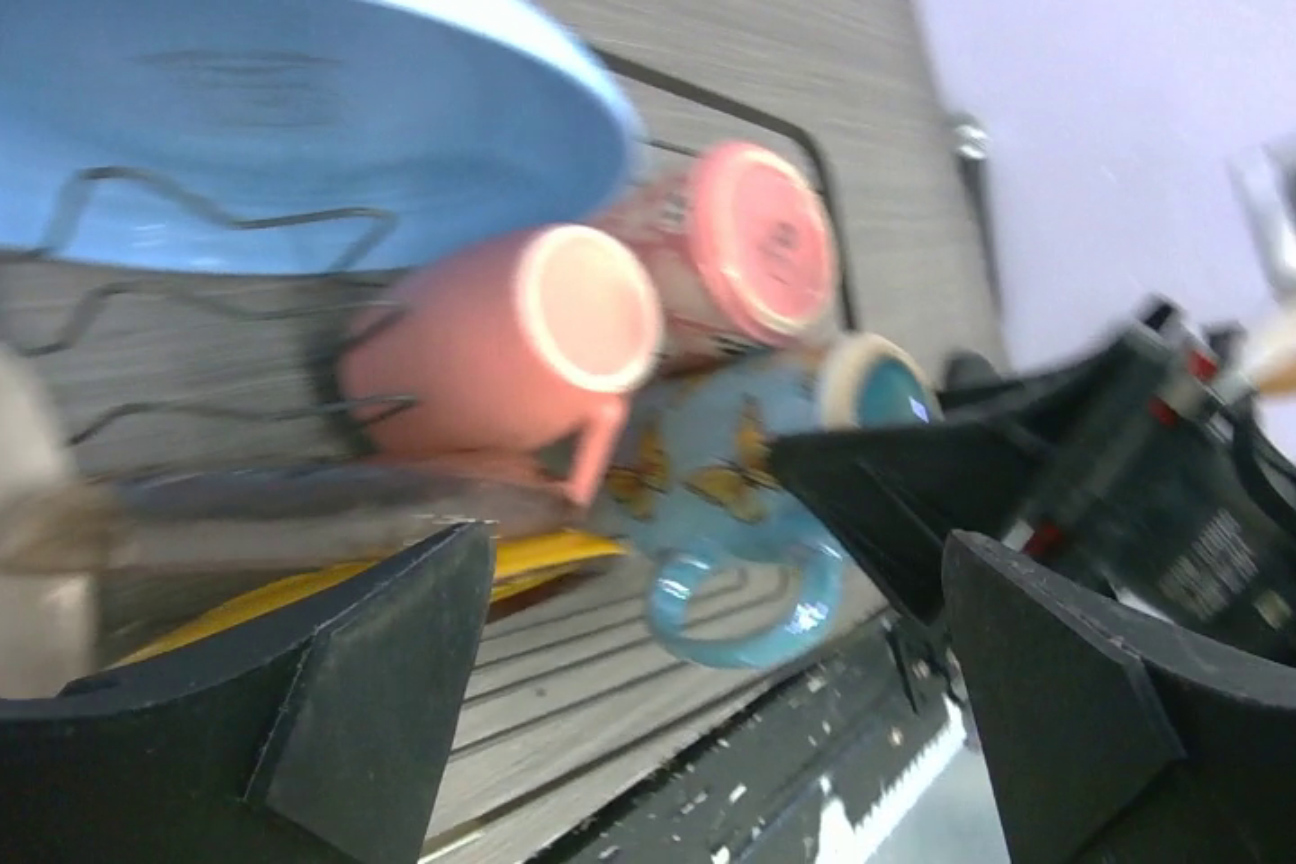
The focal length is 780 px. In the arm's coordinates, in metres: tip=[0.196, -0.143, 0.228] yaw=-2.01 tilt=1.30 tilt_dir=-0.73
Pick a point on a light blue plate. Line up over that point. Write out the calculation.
Light blue plate: at (427, 108)
Where the gripper would land: (310, 603)
Error right in the picture ≈ -0.027 m (as if seen from straight overhead; perspective puts the point's pixel right of the landing spot)
Error up in the picture ≈ 0.140 m
Picture right, in the arm's axes = (cos(yaw), sin(yaw)) = (cos(-2.01), sin(-2.01)) = (-0.425, -0.905)
Picture up, in the arm's axes = (-sin(yaw), cos(yaw)) = (0.905, -0.425)
Move = error right × picture right + error up × picture up = -0.027 × (-0.425, -0.905) + 0.140 × (0.905, -0.425) = (0.138, -0.035) m
Goal = tip + move = (0.196, -0.143) + (0.138, -0.035) = (0.334, -0.178) m
Distance to move = √(0.138² + (-0.035)²) = 0.142 m
Lined up before the move (within 0.02 m)? 0.142 ≥ 0.02, so no
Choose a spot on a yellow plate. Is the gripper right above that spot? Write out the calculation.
Yellow plate: at (533, 558)
Where the gripper would land: (310, 603)
Error right in the picture ≈ 0.012 m
Error up in the picture ≈ 0.005 m
Picture right, in the arm's axes = (cos(yaw), sin(yaw)) = (cos(-2.01), sin(-2.01)) = (-0.425, -0.905)
Picture up, in the arm's axes = (-sin(yaw), cos(yaw)) = (0.905, -0.425)
Move = error right × picture right + error up × picture up = 0.012 × (-0.425, -0.905) + 0.005 × (0.905, -0.425) = (-0.001, -0.013) m
Goal = tip + move = (0.196, -0.143) + (-0.001, -0.013) = (0.195, -0.156) m
Distance to move = √((-0.001)² + (-0.013)²) = 0.013 m
Lined up (within 0.02 m)? 0.013 < 0.02, so yes
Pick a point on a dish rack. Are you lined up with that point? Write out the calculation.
Dish rack: at (184, 360)
Where the gripper would land: (310, 603)
Error right in the picture ≈ -0.056 m
Error up in the picture ≈ 0.082 m
Picture right, in the arm's axes = (cos(yaw), sin(yaw)) = (cos(-2.01), sin(-2.01)) = (-0.425, -0.905)
Picture up, in the arm's axes = (-sin(yaw), cos(yaw)) = (0.905, -0.425)
Move = error right × picture right + error up × picture up = -0.056 × (-0.425, -0.905) + 0.082 × (0.905, -0.425) = (0.098, 0.016) m
Goal = tip + move = (0.196, -0.143) + (0.098, 0.016) = (0.294, -0.127) m
Distance to move = √(0.098² + 0.016²) = 0.099 m
Lined up (within 0.02 m)? 0.099 ≥ 0.02, so no
